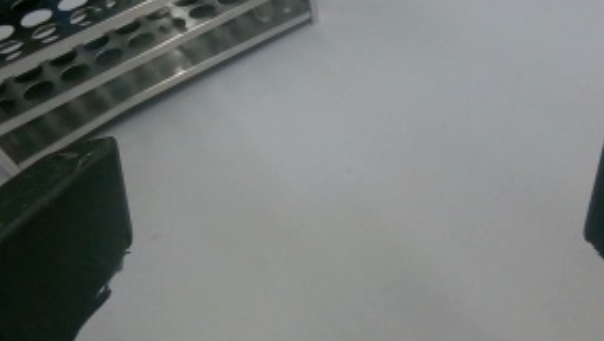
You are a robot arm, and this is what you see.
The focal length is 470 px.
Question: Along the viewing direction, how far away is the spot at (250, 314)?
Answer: 0.220 meters

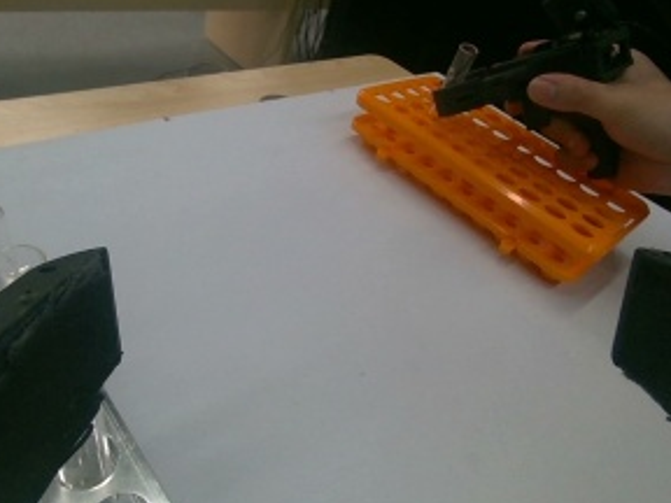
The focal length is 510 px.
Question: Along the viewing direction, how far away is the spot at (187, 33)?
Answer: 2.211 meters

